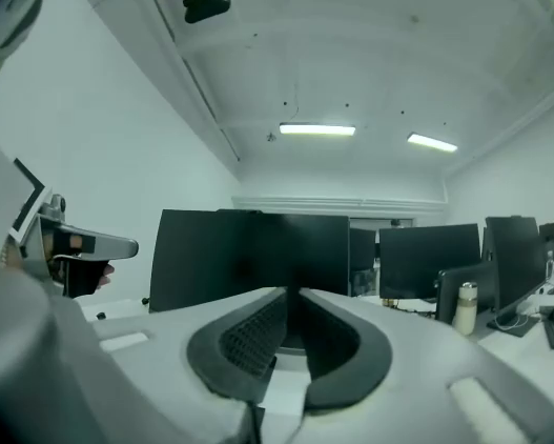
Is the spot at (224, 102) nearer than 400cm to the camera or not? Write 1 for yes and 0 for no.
1
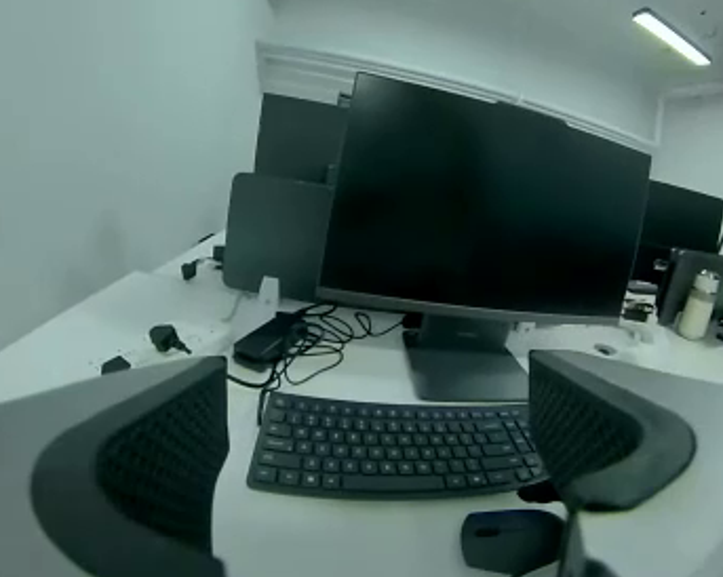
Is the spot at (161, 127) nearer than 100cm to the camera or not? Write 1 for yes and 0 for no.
0
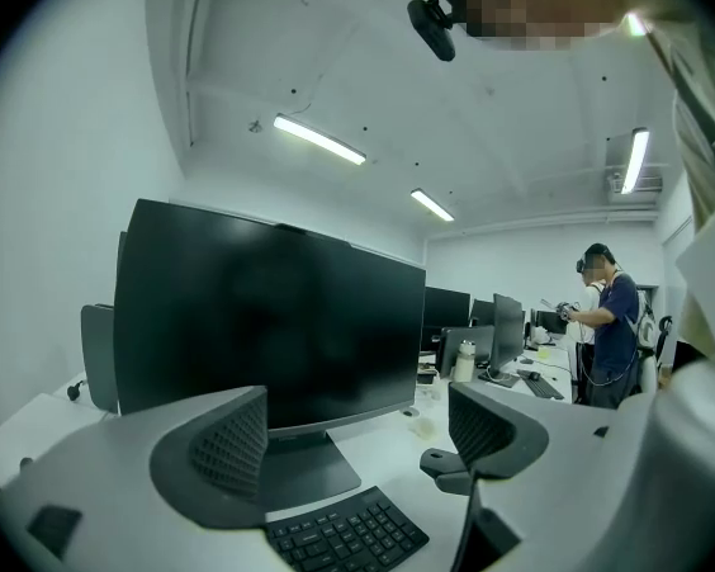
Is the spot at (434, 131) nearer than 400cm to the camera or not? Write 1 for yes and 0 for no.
1
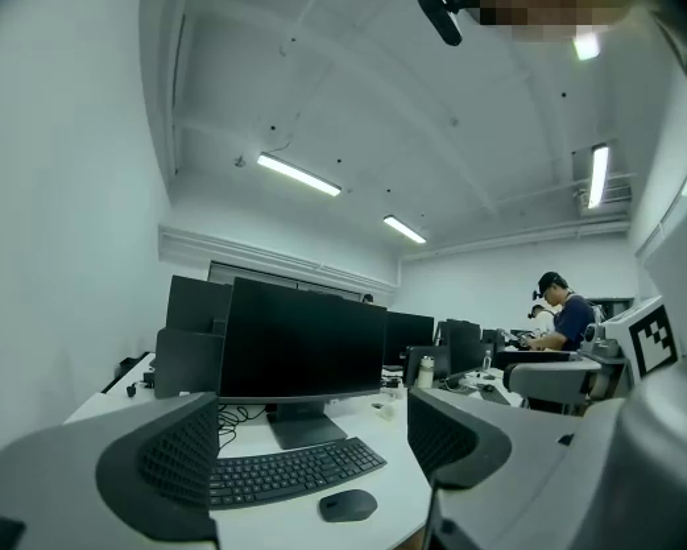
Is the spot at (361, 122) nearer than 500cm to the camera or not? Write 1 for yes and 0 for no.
1
